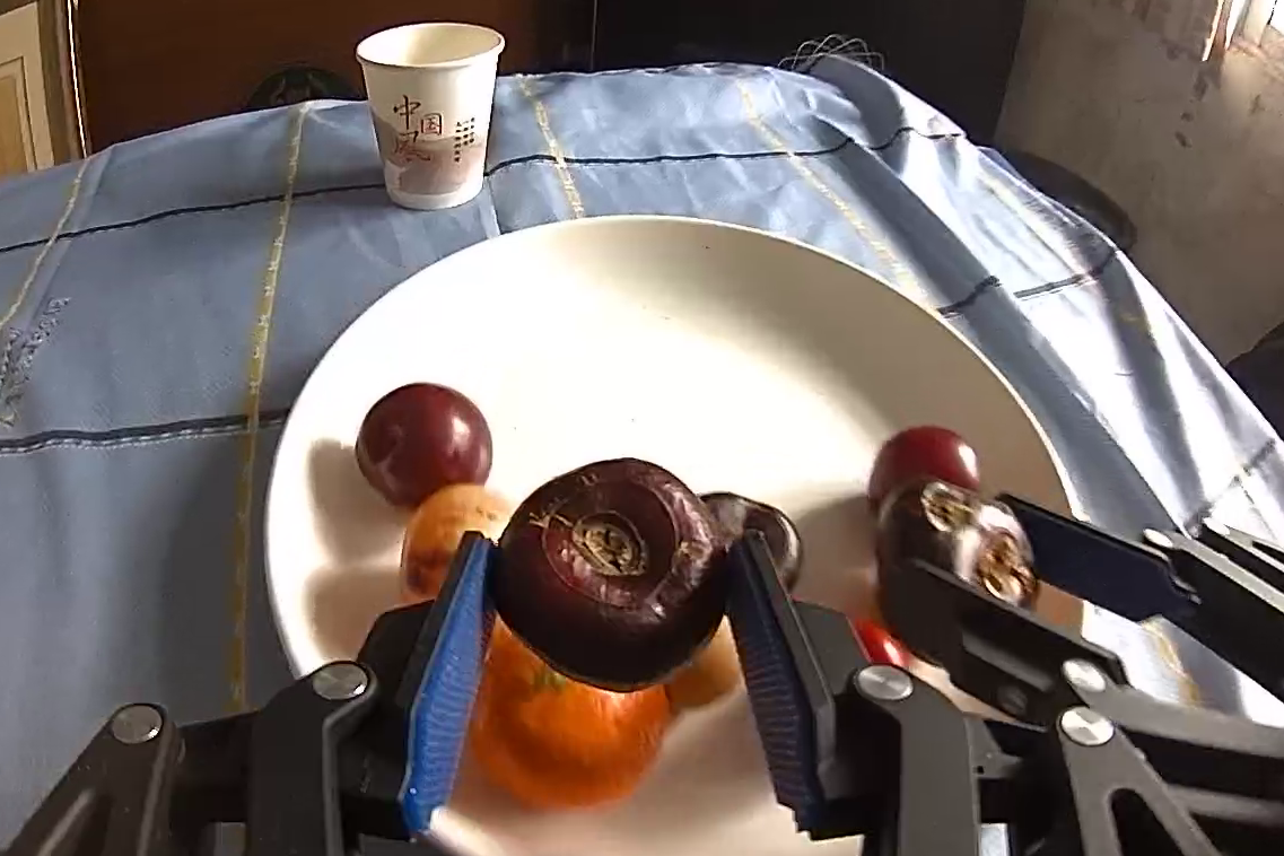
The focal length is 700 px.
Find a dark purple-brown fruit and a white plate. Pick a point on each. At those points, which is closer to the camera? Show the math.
Dark purple-brown fruit: pixel (608, 597), depth ≈ 11.2 cm
White plate: pixel (678, 304), depth ≈ 28.5 cm
Depths: 11.2 < 28.5
Closer: dark purple-brown fruit
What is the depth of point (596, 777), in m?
0.131
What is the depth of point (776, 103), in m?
0.479
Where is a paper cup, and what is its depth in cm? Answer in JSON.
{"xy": [430, 112], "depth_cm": 30.3}
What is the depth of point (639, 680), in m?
0.113
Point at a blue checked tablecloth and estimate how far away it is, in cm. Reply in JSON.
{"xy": [54, 359], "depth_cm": 24.2}
